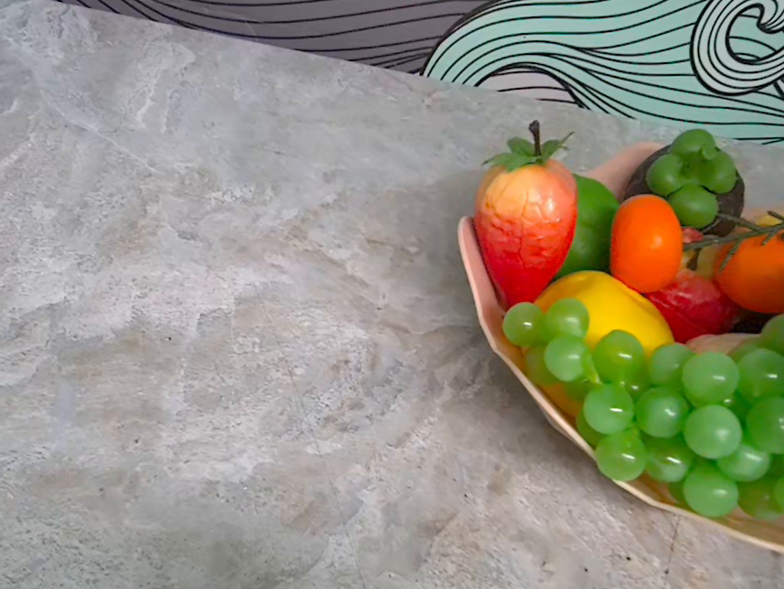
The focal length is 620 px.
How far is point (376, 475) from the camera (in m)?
0.297
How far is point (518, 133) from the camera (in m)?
0.506
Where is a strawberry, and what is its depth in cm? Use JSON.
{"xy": [523, 219], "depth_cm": 28.9}
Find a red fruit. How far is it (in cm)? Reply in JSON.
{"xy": [693, 303], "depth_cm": 31.1}
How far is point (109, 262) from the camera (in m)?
0.345
